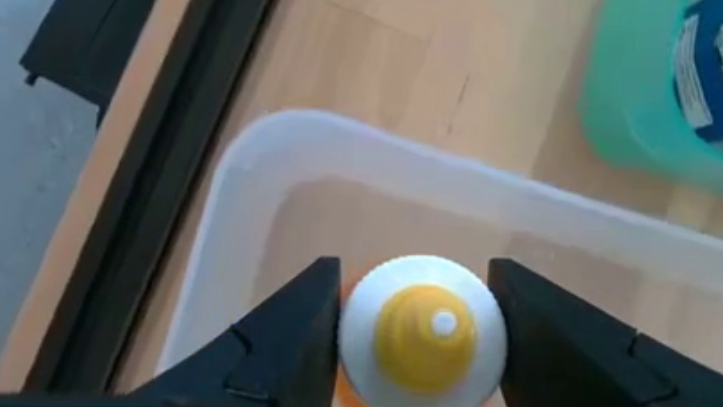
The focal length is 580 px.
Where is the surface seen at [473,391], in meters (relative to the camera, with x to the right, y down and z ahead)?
(0.017, 0.028, 0.088)

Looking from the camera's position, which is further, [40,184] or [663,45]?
[40,184]

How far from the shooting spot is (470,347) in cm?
8.6

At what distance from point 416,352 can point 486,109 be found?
12.3cm

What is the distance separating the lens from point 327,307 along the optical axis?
85 mm

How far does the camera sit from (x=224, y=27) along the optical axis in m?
0.174

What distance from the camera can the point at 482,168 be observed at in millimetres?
190

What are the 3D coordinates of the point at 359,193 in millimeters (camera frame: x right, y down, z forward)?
(-1, -3, 188)

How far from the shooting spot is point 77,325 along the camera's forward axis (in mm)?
167

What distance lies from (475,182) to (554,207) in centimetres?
2.7

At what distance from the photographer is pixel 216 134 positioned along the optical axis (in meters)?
0.184

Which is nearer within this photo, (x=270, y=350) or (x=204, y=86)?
(x=270, y=350)

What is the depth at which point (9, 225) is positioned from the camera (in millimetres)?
1002

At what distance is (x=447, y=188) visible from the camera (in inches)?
7.44

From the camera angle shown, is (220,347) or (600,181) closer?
(220,347)

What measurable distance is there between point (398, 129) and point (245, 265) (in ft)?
0.217

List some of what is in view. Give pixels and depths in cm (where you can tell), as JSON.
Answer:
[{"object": "clear plastic bin", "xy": [250, 206]}, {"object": "small yellow-capped bottle", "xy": [422, 343], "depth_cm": 8.4}]
